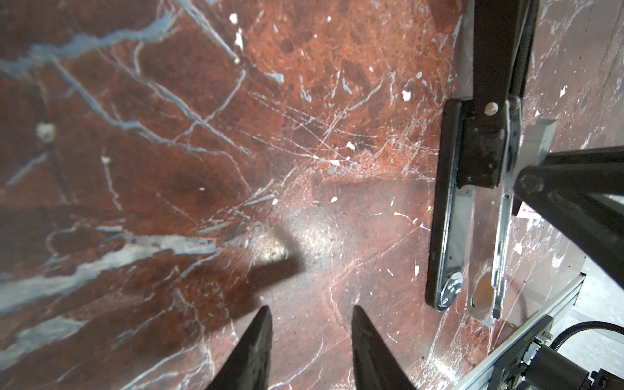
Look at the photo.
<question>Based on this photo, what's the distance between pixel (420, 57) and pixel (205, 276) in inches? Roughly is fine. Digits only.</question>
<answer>6</answer>
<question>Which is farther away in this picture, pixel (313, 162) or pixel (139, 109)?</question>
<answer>pixel (313, 162)</answer>
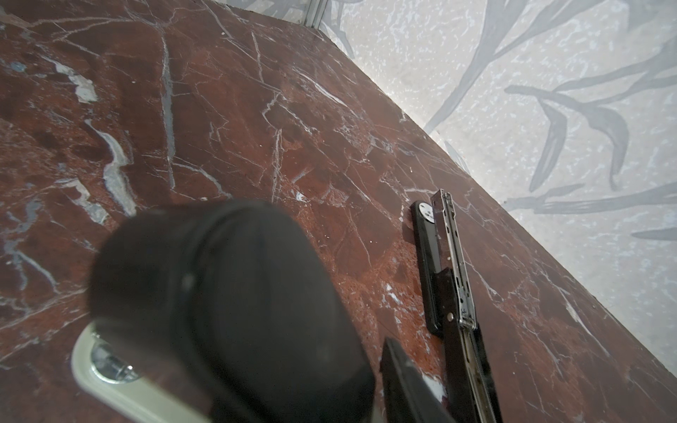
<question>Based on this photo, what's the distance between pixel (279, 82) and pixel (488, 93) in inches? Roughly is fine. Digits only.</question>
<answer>14</answer>
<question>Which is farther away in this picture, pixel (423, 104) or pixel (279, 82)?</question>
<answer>pixel (423, 104)</answer>
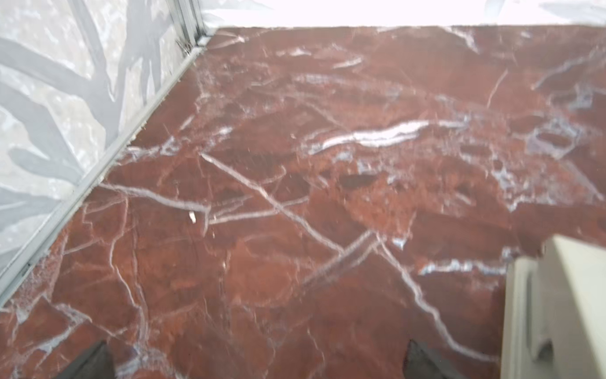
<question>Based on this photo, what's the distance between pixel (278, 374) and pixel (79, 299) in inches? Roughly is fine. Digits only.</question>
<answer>5</answer>
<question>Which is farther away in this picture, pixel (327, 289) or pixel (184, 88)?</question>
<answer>pixel (184, 88)</answer>
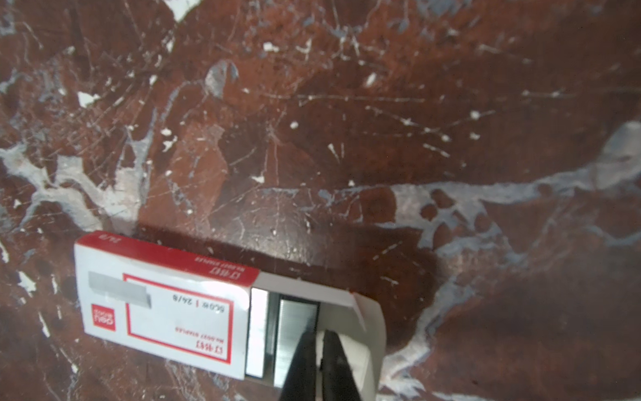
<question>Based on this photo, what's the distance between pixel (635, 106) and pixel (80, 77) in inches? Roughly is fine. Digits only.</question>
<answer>6</answer>
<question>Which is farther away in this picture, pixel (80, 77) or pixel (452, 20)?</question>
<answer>pixel (80, 77)</answer>
